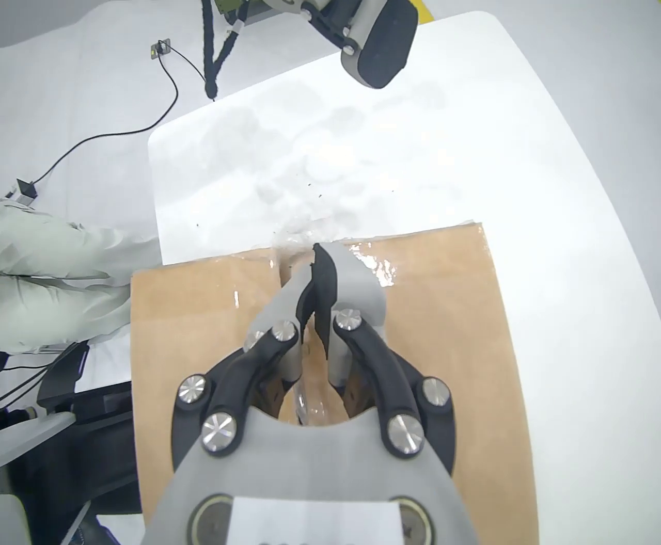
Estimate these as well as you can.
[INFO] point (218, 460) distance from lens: 5.3 centimetres.
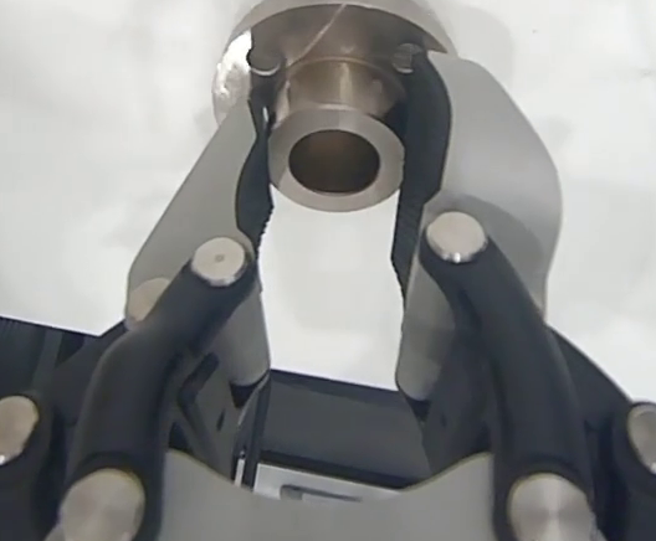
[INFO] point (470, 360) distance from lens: 8.4 centimetres.
